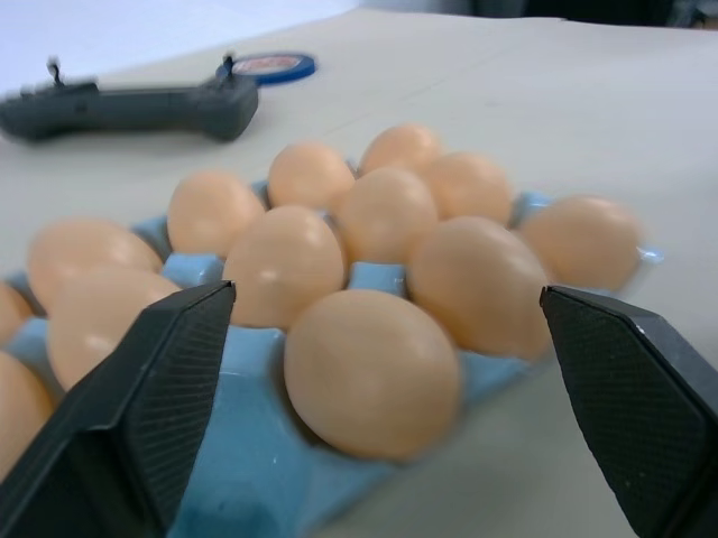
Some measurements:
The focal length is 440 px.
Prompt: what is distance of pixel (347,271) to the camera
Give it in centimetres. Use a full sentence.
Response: Pixel (347,271) sits 17.3 cm from the camera.

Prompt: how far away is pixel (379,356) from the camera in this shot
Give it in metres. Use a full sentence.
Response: Along the camera's viewing axis, pixel (379,356) is 0.106 m out.

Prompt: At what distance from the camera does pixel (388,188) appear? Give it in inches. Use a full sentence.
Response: The camera sees pixel (388,188) at a depth of 7.0 in.

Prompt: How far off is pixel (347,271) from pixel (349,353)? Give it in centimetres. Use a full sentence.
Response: The Euclidean distance from pixel (349,353) to pixel (347,271) measures 6.7 cm.

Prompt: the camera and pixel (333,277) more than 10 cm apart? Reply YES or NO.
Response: YES

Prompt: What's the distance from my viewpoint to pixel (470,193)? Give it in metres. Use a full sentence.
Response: Pixel (470,193) lies at roughly 0.189 m from the camera.

